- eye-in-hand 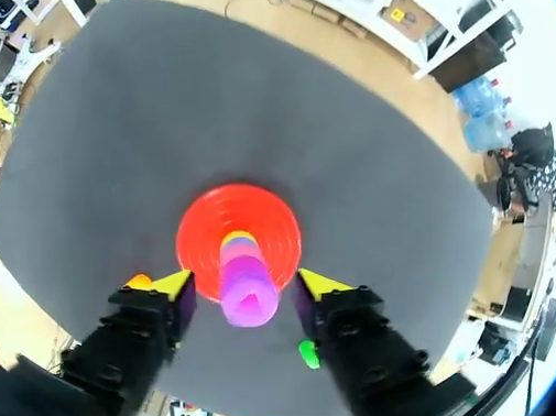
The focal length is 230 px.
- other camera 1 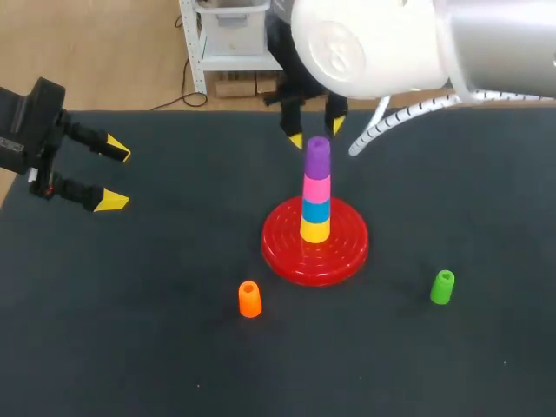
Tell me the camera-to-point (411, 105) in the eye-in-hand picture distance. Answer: ~118.3 cm
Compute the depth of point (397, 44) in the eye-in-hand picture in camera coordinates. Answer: ~104.8 cm
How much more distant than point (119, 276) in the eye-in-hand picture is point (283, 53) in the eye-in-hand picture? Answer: ~5.0 cm
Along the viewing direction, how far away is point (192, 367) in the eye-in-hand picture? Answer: ~30.6 cm
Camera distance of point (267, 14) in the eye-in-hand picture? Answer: ~106.4 cm
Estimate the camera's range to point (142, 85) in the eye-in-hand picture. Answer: ~29.1 cm
